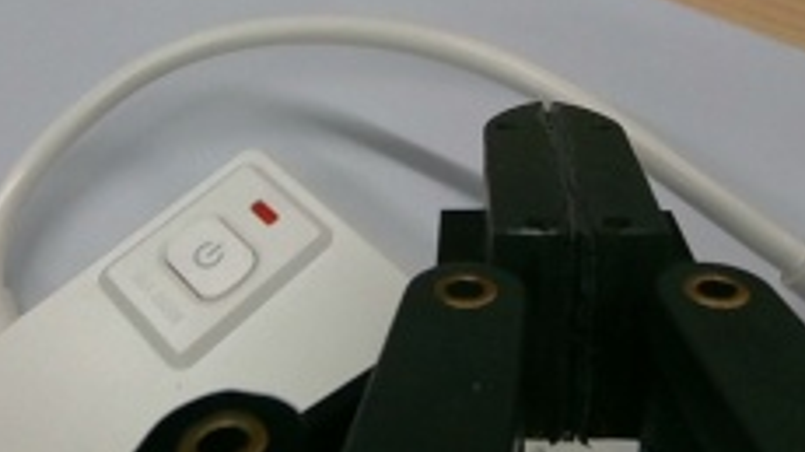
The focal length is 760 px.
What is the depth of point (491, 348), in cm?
6.4
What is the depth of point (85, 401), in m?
0.134
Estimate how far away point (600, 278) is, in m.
0.078
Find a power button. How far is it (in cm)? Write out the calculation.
Location: (211, 261)
Edge pixels: (184, 282), (234, 233)
Size in pixels = √((234 − 184)² + (282 − 233)²) = 70 px
Physical size ≈ 1.3 cm
Depth = focal length × physical size / size in pixels = 760 × 1.3 / 70 = 14.1 cm
